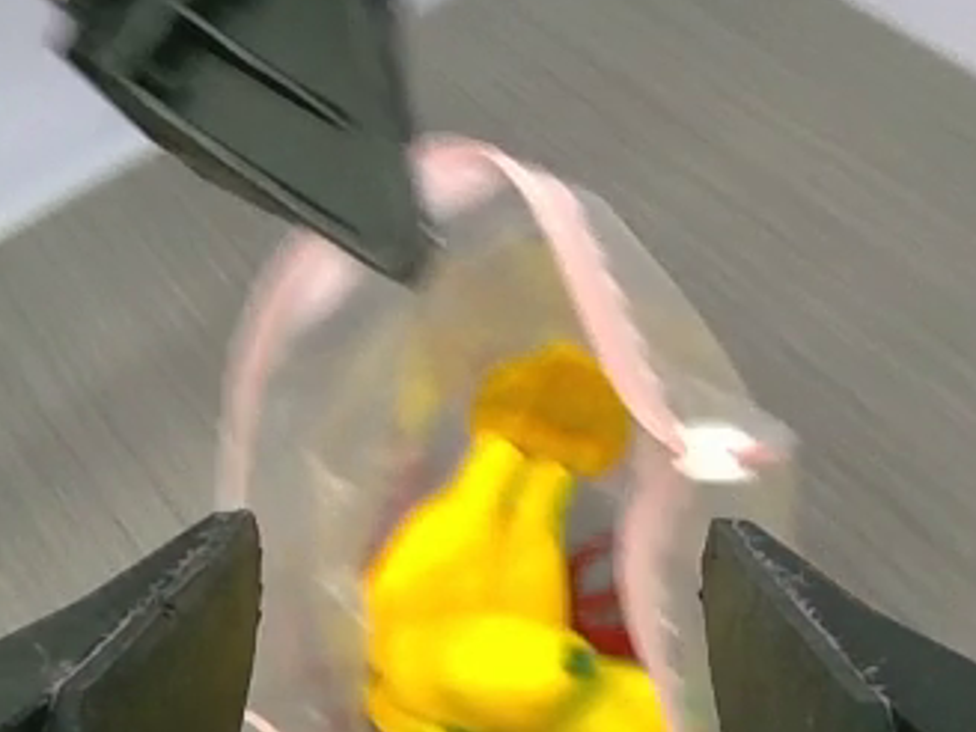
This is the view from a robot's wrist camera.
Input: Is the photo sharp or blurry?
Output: The photo is blurry.
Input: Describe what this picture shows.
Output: A clear plastic bag with a pink edge holds a bright yellow item and something red, with dark gripper parts around it and a grey surface behind.
Input: Robot, how far forward along the approach axis is the bag seen at column 302, row 406 from your fingertips?
Output: about 0.094 m
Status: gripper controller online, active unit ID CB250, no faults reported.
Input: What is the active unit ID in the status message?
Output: The active unit ID is CB250.
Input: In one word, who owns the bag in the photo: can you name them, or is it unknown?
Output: Unknown
Input: I need to line up with the bag seen at column 302, row 406. How far sideways?
Output: 0.044 m to the left
